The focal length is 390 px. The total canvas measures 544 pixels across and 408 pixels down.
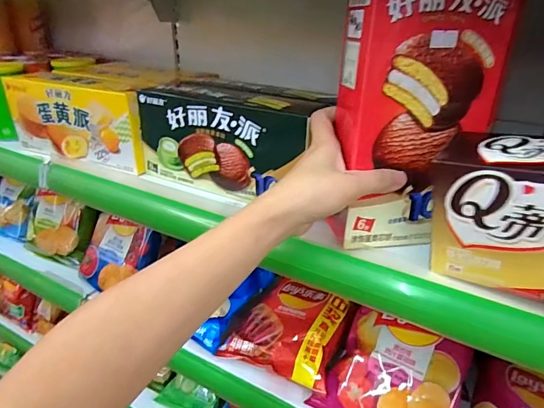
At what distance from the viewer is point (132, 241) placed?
62.9cm

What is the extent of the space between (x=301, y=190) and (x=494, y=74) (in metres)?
0.183

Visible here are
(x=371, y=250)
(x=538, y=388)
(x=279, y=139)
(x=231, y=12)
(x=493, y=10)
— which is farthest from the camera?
(x=231, y=12)

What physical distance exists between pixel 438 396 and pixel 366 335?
10.1cm

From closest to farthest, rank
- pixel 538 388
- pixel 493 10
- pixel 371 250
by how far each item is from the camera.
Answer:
pixel 493 10 → pixel 371 250 → pixel 538 388

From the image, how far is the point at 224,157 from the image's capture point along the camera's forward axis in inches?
17.01

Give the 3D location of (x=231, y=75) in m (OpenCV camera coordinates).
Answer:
(-0.088, -0.276, 0.828)

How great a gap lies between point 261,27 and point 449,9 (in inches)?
22.72

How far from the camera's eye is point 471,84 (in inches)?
12.32

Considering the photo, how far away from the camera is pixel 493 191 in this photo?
26.8cm

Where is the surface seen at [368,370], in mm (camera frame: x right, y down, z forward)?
(117, 200, 466)

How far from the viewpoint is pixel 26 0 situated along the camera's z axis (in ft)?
2.501

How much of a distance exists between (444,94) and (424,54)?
0.039 m

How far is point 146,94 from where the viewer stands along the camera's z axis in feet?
1.518

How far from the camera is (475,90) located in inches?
12.41

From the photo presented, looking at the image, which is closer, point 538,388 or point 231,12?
point 538,388

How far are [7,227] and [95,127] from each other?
0.469m

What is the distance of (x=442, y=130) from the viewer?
12.85 inches

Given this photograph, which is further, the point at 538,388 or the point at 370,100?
the point at 538,388

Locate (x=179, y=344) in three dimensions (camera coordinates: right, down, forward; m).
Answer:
(-0.067, 0.101, 0.279)

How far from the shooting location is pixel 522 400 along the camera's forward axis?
435mm

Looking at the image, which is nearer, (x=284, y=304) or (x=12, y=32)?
(x=284, y=304)

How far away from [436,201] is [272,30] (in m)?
0.635
